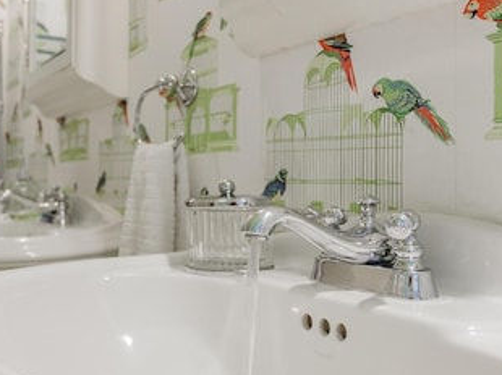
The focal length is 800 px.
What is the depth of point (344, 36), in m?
1.289
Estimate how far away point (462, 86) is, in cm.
110.9
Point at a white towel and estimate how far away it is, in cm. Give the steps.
Position in the image: (156, 201)
Edges: (146, 252), (167, 141)
Size in the image = √((167 - 146)² + (252 - 141)²) = 113 px
True size ≈ 23.4 cm
Distance from the camera = focal length × true size / size in the image = 800 × 23.4 / 113 = 165.7 cm
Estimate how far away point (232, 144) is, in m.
1.592
